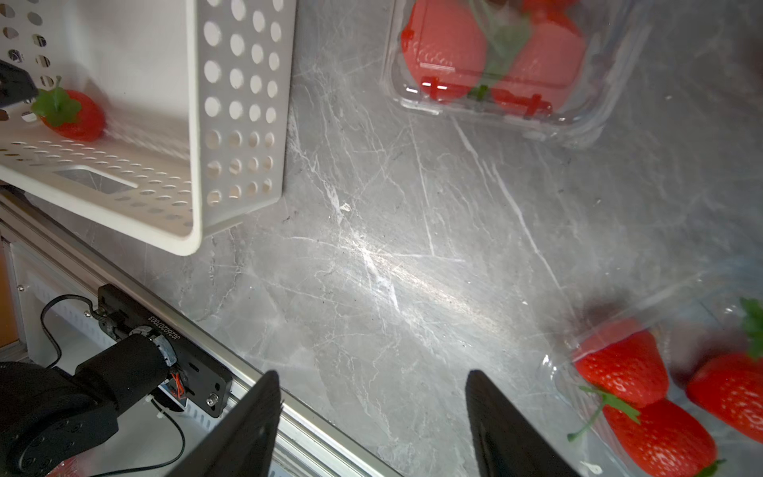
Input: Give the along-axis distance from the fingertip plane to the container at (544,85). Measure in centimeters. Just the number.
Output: 6.4
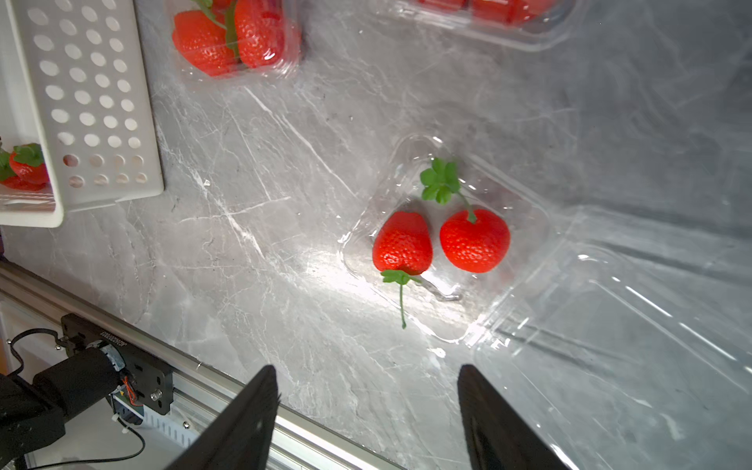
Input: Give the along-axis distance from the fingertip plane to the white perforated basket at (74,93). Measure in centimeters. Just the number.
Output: 15.2
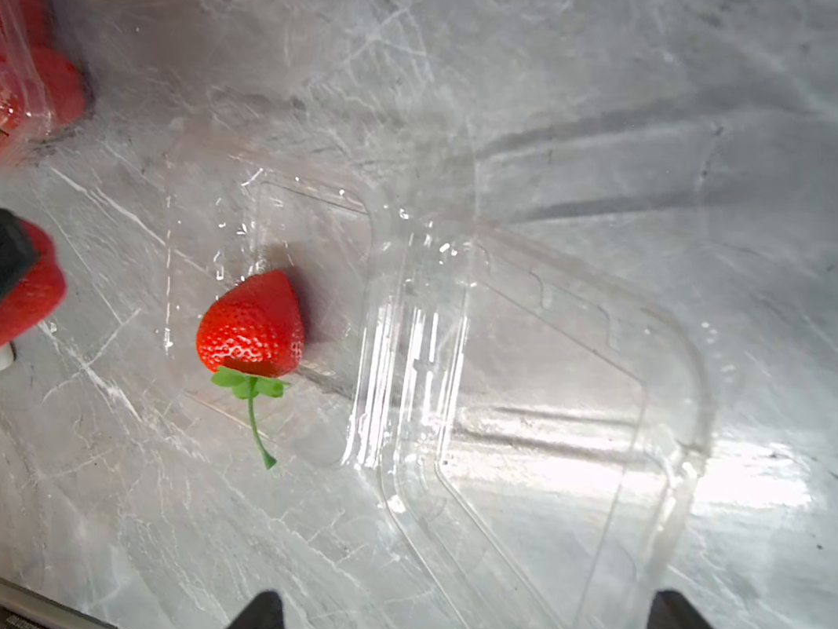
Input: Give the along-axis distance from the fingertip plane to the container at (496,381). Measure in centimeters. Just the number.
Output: 9.8
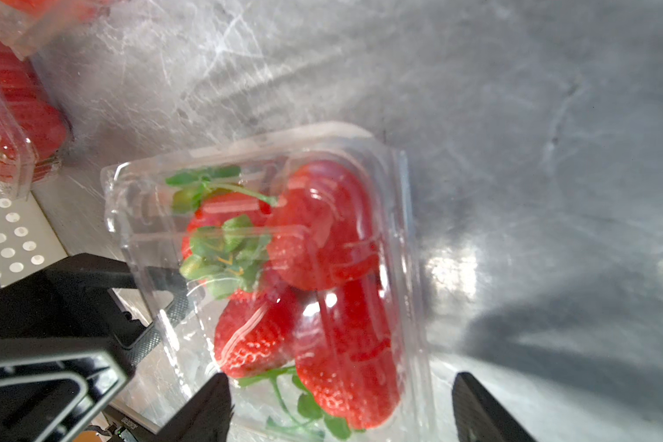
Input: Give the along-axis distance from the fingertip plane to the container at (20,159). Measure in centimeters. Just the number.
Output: 11.7
